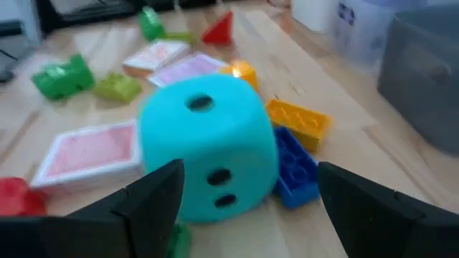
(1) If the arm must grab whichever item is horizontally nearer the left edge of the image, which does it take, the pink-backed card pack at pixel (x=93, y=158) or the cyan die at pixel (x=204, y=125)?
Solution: the pink-backed card pack
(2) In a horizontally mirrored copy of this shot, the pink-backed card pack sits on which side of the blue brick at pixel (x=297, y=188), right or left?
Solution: right
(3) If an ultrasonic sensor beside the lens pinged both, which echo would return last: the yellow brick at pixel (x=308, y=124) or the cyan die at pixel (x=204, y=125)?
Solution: the yellow brick
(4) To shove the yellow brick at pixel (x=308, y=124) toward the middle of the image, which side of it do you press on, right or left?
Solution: right
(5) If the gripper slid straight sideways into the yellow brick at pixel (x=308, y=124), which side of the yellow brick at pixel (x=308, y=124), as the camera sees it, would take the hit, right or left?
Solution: left
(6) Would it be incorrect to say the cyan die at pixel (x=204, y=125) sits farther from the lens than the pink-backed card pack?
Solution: yes
